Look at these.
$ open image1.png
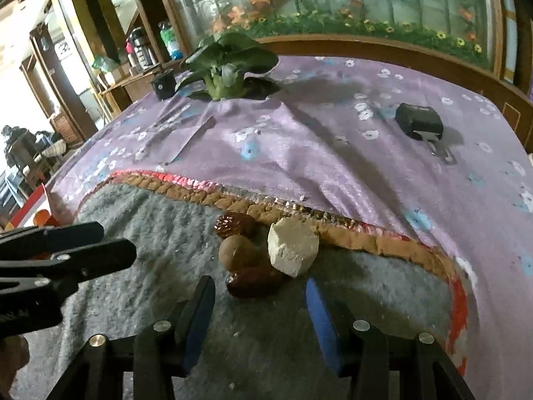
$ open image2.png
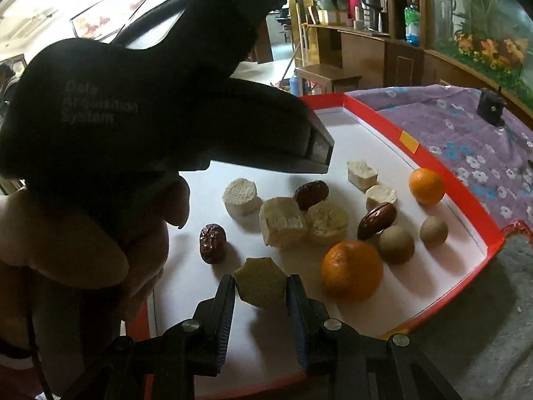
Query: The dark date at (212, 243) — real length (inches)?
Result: about 1.1 inches
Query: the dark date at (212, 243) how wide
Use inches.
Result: about 0.7 inches
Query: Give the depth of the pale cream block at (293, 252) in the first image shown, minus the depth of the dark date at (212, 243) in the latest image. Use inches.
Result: -1.1 inches
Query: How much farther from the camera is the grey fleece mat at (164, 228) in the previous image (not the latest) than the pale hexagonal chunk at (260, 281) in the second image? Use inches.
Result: 2.4 inches
